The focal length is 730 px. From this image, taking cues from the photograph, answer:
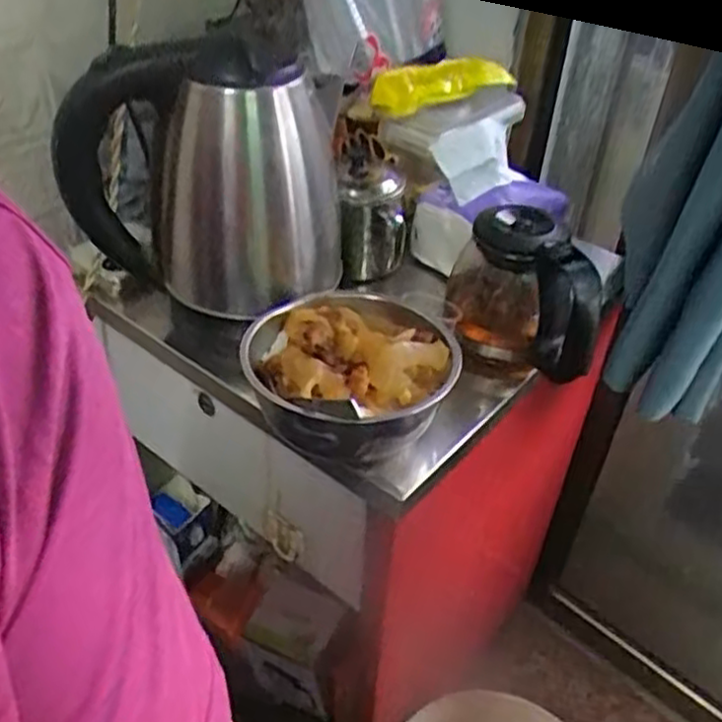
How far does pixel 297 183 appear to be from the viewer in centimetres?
59.0

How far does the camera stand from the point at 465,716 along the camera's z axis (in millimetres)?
902

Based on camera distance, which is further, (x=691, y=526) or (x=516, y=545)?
(x=691, y=526)

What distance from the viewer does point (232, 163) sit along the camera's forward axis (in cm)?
56.5

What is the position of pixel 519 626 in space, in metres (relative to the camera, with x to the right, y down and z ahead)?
(0.266, 0.447, 1.228)

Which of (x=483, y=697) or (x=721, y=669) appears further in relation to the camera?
(x=721, y=669)

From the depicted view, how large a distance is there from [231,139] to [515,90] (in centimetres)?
41.4

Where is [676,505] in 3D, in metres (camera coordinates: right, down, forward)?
(0.555, 0.254, 1.286)

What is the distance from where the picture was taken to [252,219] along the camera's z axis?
0.60 meters

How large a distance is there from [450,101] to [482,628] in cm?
82.9

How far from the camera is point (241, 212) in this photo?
59.1 centimetres

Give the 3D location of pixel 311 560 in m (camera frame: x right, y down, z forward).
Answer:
(-0.047, 0.187, 0.684)

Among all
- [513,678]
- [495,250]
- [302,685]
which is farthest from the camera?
[513,678]

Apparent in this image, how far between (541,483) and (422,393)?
0.54 m

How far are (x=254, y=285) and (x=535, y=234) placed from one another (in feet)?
0.78

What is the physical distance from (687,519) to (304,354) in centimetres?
101.2

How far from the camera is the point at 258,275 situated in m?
0.63

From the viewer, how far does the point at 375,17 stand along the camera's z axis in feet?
2.69

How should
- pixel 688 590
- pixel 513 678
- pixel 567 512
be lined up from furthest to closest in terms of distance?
1. pixel 688 590
2. pixel 513 678
3. pixel 567 512

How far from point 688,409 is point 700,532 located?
74.7 cm

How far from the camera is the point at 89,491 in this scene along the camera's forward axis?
24.1 centimetres

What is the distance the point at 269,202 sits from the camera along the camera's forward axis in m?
0.59

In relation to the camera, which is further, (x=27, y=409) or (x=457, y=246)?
(x=457, y=246)
